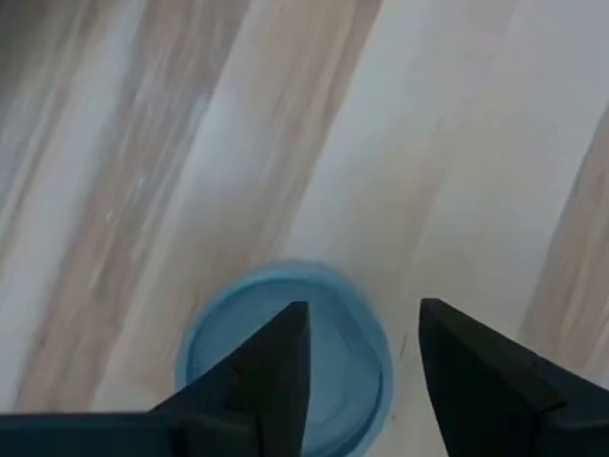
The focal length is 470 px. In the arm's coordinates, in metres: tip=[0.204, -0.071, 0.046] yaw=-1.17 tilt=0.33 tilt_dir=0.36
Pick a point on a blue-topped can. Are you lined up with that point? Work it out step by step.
Blue-topped can: at (343, 358)
Spot straight below the gripper: (344, 281)
Gap right in the picture ≈ -0.001 m
Gap up in the picture ≈ -0.028 m
Picture right, in the arm's axes = (cos(yaw), sin(yaw)) = (cos(-1.17), sin(-1.17)) = (0.390, -0.921)
Picture up, in the arm's axes = (-sin(yaw), cos(yaw)) = (0.921, 0.390)
Move = gap right × picture right + gap up × picture up = -0.001 × (0.390, -0.921) + (-0.028) × (0.921, 0.390) = (-0.026, -0.010) m
Target = tip + move = (0.204, -0.071) + (-0.026, -0.010) = (0.178, -0.081) m
Distance to move = √((-0.026)² + (-0.010)²) = 0.028 m
Lined up (within 0.02 m)? 0.028 ≥ 0.02, so no
